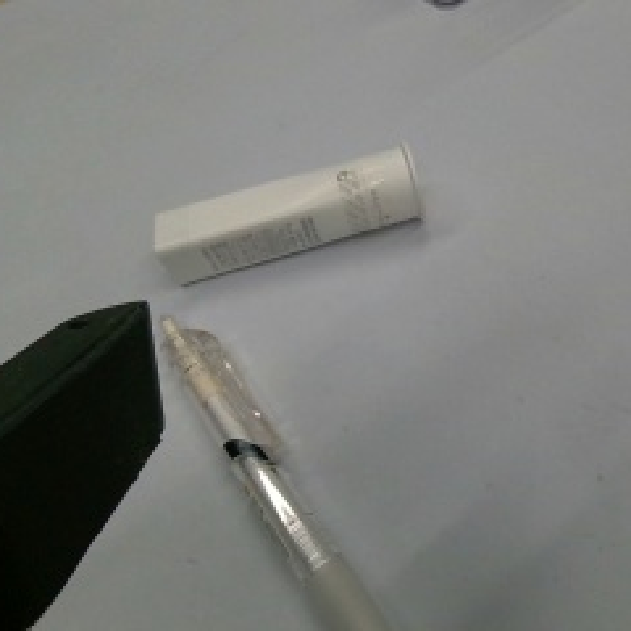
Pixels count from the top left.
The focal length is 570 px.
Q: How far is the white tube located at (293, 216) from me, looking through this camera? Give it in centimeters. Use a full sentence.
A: From the viewpoint of this photo, the white tube located at (293, 216) is 18.5 cm away.
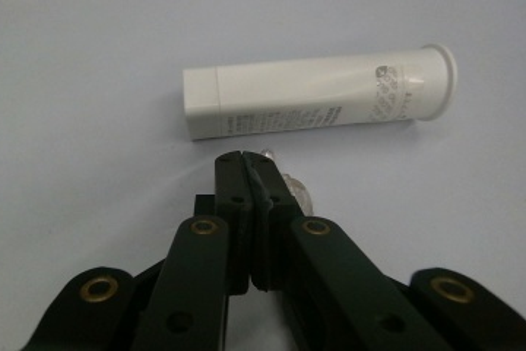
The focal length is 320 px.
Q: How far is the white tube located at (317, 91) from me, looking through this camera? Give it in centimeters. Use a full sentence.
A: From the viewpoint of this photo, the white tube located at (317, 91) is 10.4 cm away.
